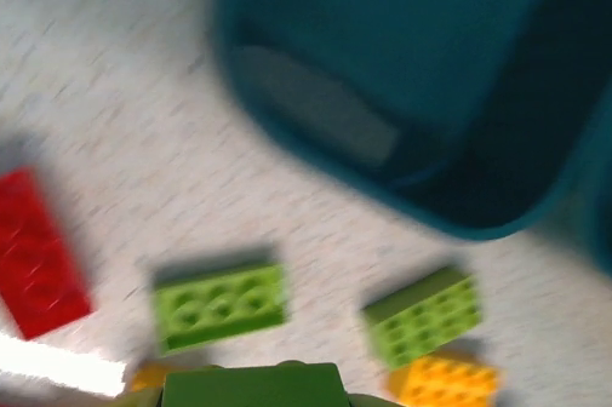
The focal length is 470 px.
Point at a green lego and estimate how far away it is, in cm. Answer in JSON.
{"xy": [429, 313], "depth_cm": 25.0}
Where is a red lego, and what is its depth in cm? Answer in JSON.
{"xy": [1, 216], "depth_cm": 17.6}
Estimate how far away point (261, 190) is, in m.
0.226
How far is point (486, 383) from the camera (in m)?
0.273
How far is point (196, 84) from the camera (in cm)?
20.5
